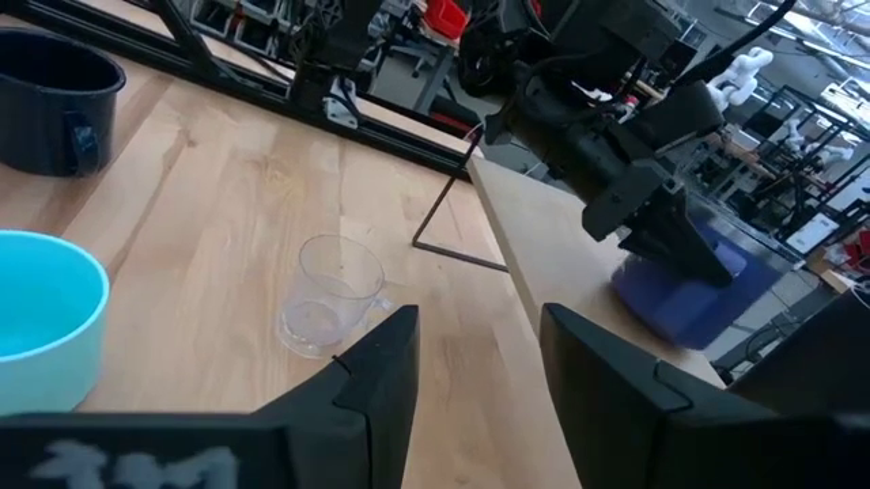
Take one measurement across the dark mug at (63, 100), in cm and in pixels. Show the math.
Physical size ≈ 12.3 cm
Edges: (63, 38), (63, 175)
Size in pixels = 175 - 38 = 137 px
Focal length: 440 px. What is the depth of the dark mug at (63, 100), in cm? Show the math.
Depth = focal length × physical size / size in pixels = 440 × 12.3 / 137 = 39.5 cm
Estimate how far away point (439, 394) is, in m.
0.415
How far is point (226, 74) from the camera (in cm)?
61.4
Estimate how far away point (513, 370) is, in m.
0.489
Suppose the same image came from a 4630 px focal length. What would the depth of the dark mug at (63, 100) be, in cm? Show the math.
Depth = focal length × physical size / size in pixels = 4630 × 12.3 / 137 = 415.7 cm
